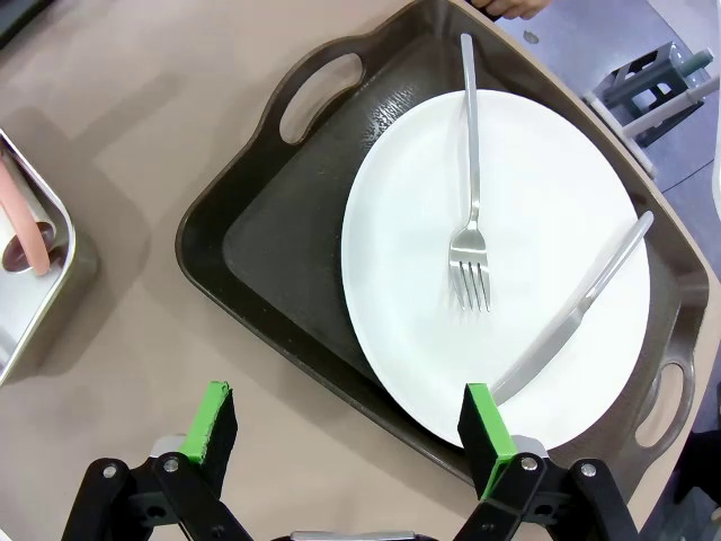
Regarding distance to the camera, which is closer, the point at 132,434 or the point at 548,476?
the point at 548,476

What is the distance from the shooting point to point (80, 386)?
209mm

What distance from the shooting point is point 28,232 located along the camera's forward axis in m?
0.165

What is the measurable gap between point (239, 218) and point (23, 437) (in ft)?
0.714

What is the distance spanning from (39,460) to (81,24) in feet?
1.094

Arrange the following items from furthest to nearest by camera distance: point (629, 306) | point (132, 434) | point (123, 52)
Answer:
point (629, 306) > point (123, 52) > point (132, 434)

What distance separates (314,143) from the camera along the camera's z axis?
257 millimetres

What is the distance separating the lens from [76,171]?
222mm

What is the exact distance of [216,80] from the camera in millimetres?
249

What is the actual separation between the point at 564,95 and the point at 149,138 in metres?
0.317

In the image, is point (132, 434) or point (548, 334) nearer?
point (132, 434)

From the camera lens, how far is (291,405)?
0.236 metres

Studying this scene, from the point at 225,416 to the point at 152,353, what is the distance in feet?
0.442

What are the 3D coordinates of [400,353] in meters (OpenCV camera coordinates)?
(0.023, 0.045, 0.243)

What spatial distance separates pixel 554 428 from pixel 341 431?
149 mm

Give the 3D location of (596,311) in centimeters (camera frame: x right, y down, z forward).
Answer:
(18.1, 2.6, 28.0)

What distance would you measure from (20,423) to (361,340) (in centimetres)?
24.1

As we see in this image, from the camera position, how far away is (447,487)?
0.816 feet

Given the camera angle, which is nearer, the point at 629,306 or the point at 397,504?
the point at 397,504

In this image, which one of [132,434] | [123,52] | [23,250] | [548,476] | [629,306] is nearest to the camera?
[548,476]

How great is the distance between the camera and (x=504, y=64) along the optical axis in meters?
0.292

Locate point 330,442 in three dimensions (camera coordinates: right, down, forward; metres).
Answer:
(-0.019, 0.101, 0.238)

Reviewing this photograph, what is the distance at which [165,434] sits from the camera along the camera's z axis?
0.712ft
